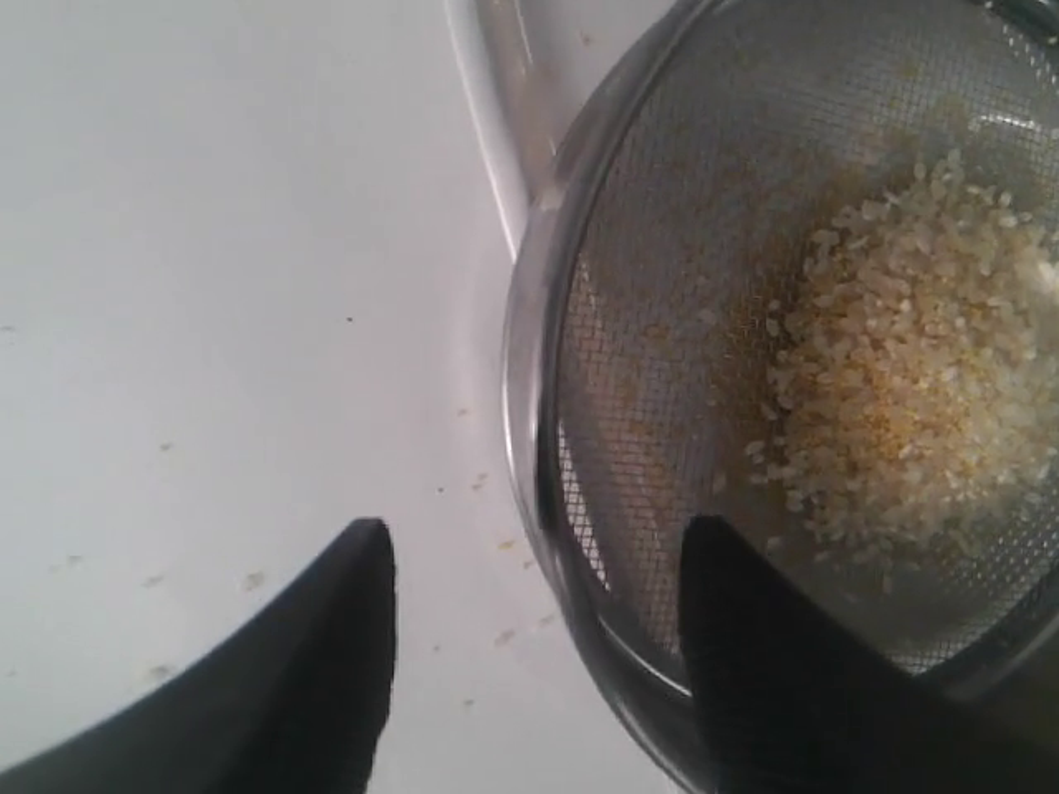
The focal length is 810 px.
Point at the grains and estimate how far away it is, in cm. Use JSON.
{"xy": [910, 397], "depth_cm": 20.1}
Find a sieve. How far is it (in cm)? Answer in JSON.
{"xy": [528, 331], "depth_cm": 19.7}
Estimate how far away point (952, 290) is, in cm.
20.3
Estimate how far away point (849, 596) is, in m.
0.213
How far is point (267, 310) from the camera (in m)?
0.189
